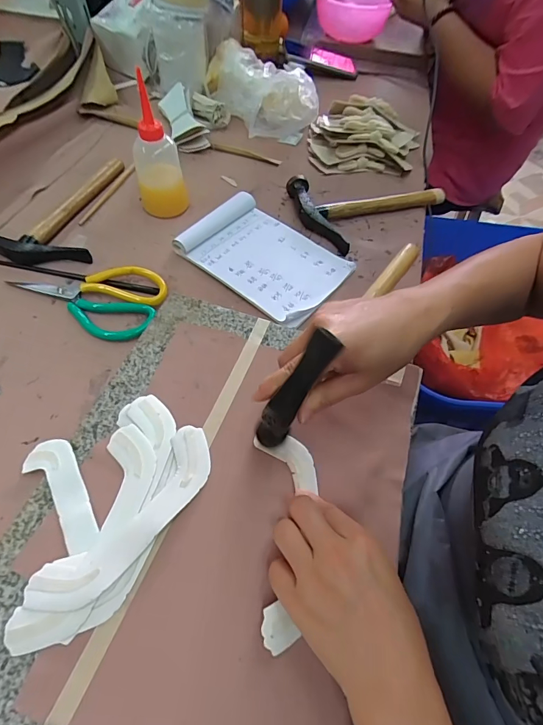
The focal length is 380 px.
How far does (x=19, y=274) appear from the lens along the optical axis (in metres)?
0.486

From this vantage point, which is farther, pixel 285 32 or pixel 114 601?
pixel 285 32

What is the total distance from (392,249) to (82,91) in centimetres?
62.2

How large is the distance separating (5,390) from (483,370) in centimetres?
78.9

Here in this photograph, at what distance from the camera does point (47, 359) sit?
1.395 ft

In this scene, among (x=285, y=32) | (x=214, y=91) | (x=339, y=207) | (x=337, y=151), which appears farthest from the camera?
(x=285, y=32)

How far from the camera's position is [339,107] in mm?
680

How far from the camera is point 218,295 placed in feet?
1.612

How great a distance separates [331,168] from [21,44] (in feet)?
1.940

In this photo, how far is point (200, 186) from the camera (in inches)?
24.22

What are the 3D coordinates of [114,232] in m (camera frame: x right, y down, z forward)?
(-0.216, -0.180, 0.539)

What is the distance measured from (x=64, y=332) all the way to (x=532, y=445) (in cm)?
45.6

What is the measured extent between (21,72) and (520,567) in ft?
3.155

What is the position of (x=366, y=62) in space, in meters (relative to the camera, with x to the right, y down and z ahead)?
(0.224, -0.702, 0.903)

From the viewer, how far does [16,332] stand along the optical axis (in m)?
0.441

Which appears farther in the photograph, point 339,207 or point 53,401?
point 339,207

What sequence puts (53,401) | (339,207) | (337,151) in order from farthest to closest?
(337,151)
(339,207)
(53,401)

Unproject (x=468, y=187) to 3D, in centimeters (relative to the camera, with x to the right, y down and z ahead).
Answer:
(52.8, -46.8, 101.9)

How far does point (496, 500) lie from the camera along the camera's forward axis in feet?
0.762

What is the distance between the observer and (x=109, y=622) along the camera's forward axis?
278 mm

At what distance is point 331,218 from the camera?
57.1cm

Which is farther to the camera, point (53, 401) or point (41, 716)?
point (53, 401)

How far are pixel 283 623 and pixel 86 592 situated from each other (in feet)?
0.467
